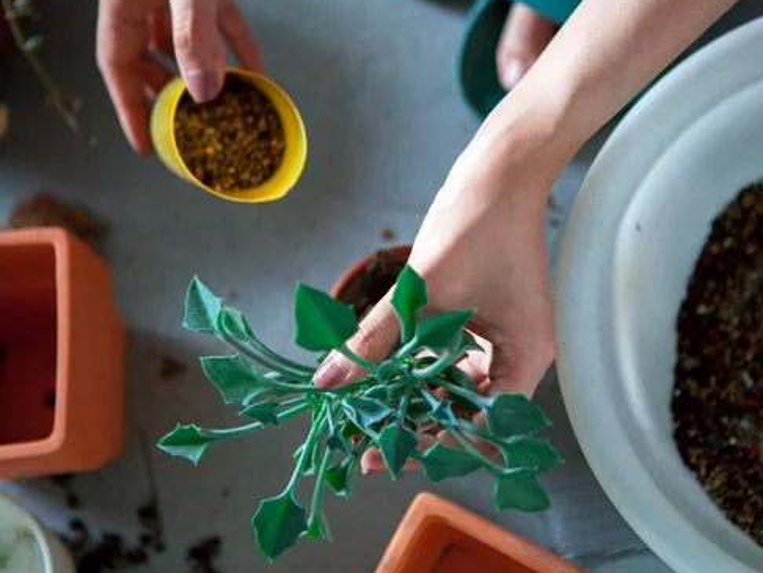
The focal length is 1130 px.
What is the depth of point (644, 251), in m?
0.743
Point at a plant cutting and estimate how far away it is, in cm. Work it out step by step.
Location: (363, 405)
Opposite edges: (209, 380), (554, 449)
Apparent span = √((554 − 209)² + (449 − 380)²) = 352 px
True span ≈ 16.0 cm
Depth = focal length × true span / apparent span = 1130 × 16.0 / 352 = 51.4 cm
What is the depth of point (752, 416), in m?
0.761
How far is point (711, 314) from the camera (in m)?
0.767
